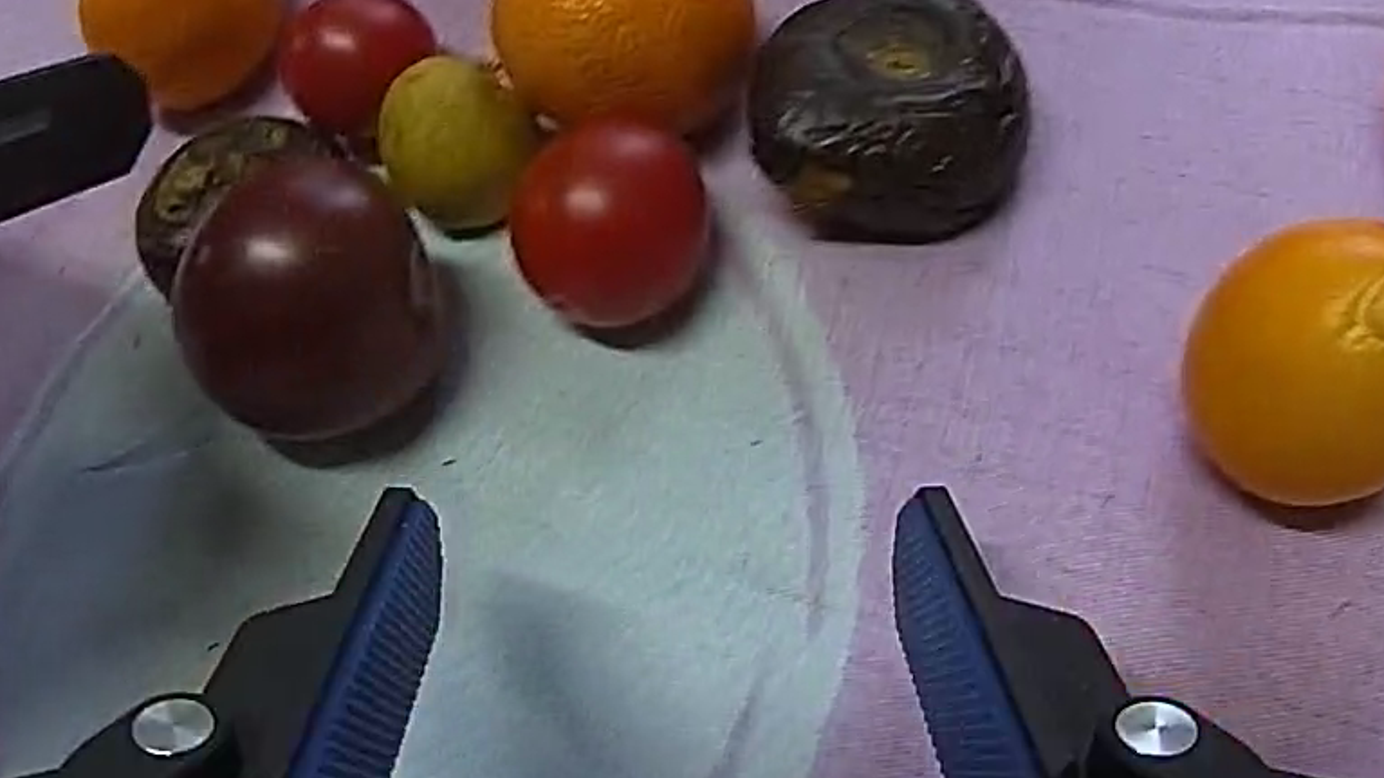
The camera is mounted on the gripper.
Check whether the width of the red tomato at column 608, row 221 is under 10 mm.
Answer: No
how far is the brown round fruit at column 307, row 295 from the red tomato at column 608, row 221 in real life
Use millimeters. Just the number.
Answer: 43
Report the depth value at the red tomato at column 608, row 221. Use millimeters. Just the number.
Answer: 156
